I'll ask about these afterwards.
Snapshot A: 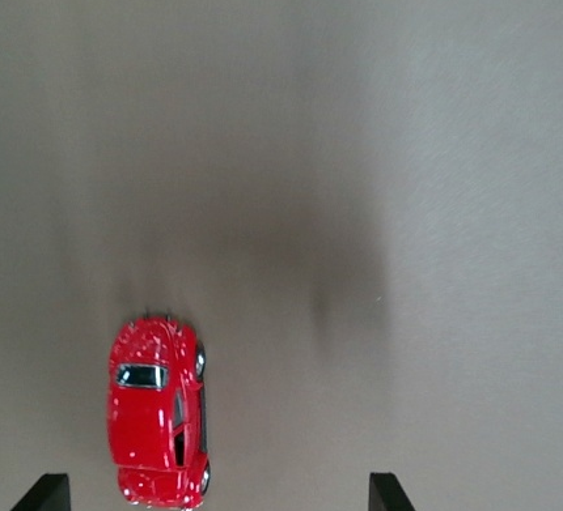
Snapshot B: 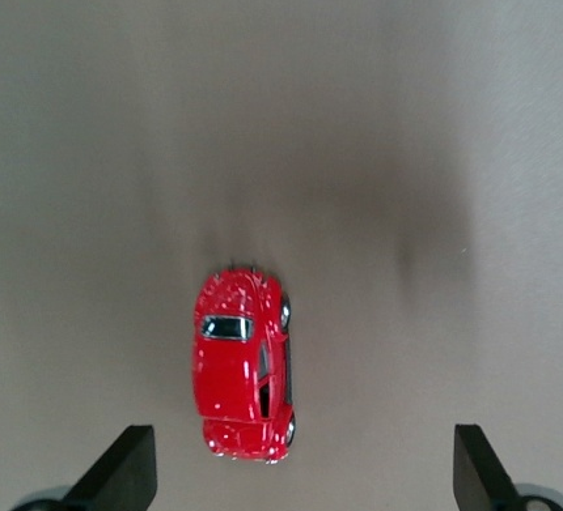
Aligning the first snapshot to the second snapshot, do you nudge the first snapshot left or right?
right
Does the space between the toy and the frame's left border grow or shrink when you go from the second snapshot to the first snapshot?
shrink
